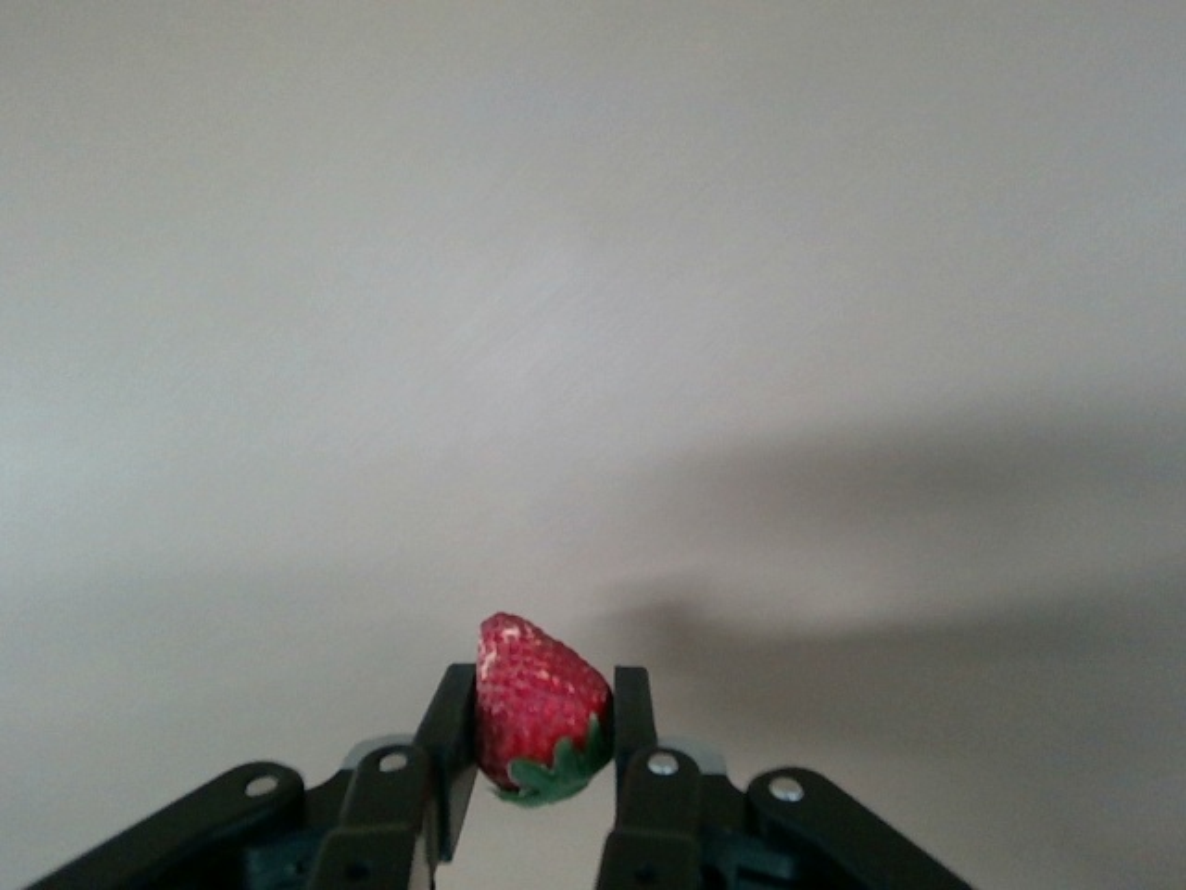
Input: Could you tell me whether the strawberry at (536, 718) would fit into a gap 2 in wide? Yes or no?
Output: Yes.
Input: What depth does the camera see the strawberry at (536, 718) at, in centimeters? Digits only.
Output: 13.6
